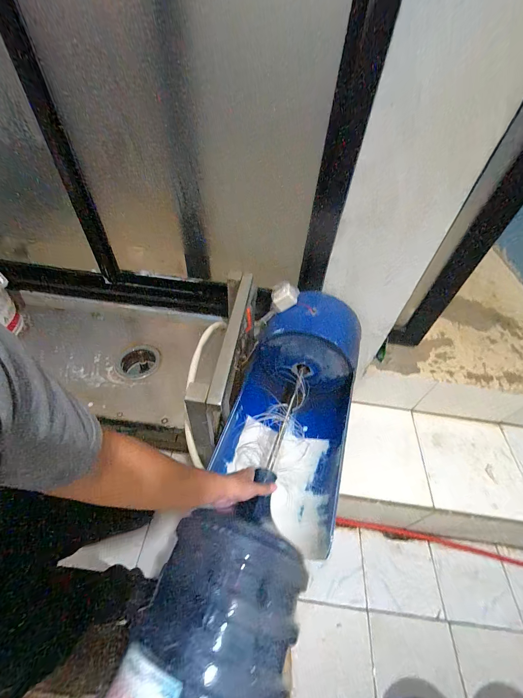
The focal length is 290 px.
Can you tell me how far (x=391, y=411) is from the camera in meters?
1.284

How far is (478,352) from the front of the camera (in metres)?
1.236

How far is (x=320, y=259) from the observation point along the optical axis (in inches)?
34.41

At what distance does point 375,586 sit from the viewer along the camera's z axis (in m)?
1.126

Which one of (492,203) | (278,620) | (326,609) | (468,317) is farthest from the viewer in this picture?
(468,317)

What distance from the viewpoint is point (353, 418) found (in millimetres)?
1225

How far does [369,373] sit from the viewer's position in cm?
115.2

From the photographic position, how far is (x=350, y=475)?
109.2 cm

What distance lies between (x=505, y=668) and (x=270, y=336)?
1.395 metres

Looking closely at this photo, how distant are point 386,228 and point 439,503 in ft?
3.259

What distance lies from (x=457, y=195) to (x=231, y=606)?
0.937m

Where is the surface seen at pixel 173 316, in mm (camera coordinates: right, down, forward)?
(-304, -112, 991)

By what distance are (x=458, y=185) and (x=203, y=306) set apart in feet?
2.635

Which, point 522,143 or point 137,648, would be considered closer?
point 137,648

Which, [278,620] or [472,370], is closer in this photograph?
[278,620]

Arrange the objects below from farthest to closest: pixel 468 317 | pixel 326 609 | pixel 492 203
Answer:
pixel 468 317
pixel 326 609
pixel 492 203

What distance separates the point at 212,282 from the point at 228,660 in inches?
35.08

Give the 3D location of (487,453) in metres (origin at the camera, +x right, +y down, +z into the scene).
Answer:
(0.958, 0.444, 1.210)

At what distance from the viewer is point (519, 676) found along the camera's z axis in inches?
37.07

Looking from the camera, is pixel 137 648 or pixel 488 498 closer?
pixel 137 648

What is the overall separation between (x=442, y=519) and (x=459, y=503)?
108mm

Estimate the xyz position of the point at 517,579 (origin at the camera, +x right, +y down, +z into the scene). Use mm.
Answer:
(1013, 915, 1132)

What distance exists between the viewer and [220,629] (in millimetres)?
401
